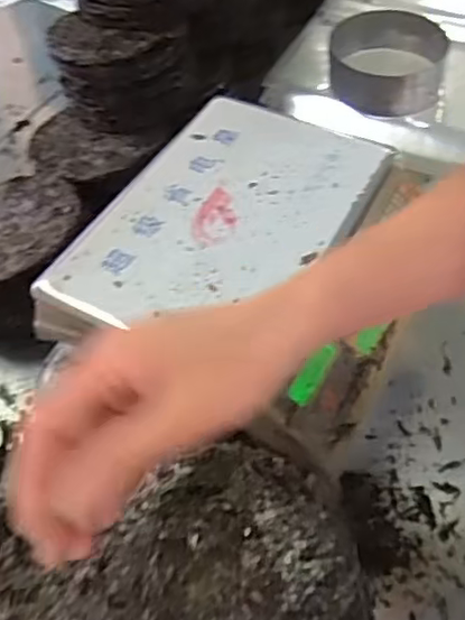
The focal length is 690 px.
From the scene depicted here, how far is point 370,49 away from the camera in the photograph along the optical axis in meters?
1.023

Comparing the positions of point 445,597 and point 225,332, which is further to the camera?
point 445,597

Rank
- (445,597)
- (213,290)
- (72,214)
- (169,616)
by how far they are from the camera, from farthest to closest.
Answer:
(72,214) → (445,597) → (213,290) → (169,616)

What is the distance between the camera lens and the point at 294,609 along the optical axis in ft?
1.140

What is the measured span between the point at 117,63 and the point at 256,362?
25.69 inches

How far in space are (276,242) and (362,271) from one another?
29.0 centimetres

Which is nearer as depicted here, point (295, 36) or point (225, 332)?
point (225, 332)

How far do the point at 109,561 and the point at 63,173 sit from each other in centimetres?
61.5

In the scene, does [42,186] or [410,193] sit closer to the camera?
[410,193]

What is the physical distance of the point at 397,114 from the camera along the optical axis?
981 millimetres

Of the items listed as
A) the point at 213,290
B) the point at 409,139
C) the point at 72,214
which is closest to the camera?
the point at 213,290

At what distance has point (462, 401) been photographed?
0.766 metres

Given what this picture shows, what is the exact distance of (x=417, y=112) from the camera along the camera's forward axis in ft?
3.225

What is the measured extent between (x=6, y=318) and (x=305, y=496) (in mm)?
545

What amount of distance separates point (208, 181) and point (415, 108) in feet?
1.535

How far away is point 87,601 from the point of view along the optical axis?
1.182 feet

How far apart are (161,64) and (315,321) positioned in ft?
2.105

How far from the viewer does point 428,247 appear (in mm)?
344

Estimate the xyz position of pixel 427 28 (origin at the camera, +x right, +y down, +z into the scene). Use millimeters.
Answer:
(301, -436, 992)

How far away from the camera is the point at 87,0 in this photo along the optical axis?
868mm

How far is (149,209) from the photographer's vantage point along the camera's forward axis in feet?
2.115

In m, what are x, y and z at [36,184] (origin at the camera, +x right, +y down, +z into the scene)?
(-0.238, -0.157, 0.871)

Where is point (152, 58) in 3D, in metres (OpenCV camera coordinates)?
(-0.100, -0.315, 0.847)
